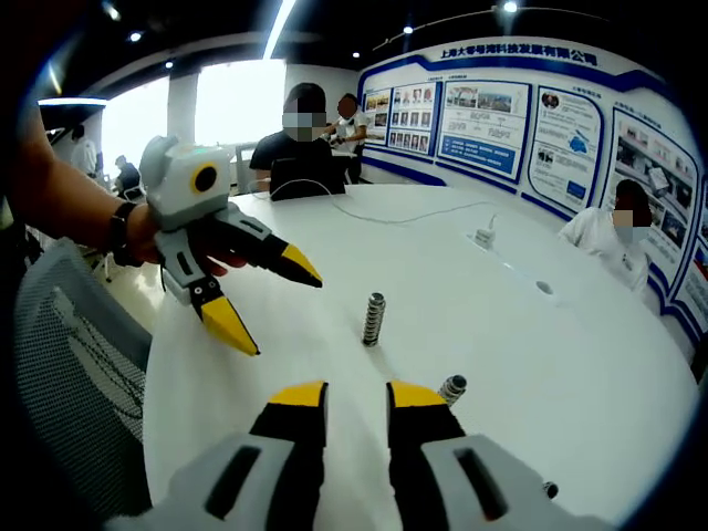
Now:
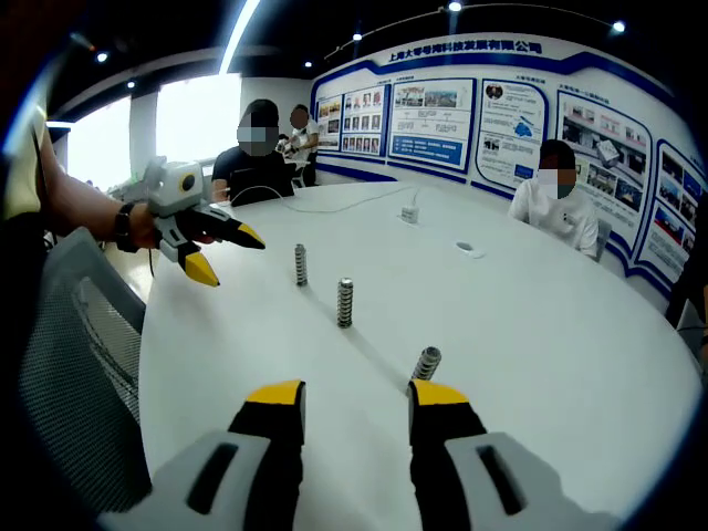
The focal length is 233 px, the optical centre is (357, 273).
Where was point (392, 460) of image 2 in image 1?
out of view
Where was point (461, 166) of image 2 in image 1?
[513, 175]
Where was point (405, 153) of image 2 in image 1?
[455, 155]
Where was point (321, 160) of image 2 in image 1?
[367, 154]
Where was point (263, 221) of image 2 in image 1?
[310, 226]
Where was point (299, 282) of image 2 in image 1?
[365, 340]
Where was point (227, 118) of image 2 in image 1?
[270, 105]
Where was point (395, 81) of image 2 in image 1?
[447, 79]
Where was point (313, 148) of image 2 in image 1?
[360, 141]
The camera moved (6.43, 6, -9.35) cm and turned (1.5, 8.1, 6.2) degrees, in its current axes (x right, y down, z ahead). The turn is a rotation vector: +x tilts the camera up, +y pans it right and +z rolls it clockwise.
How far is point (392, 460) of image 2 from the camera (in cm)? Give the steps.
Same point in image 1: out of view, so can't triangulate
Estimated depth: about 12.9 cm
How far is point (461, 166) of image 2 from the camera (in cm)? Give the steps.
Same point in image 1: (513, 175)
Lens distortion: too large to triangulate
Estimated depth: about 204.5 cm
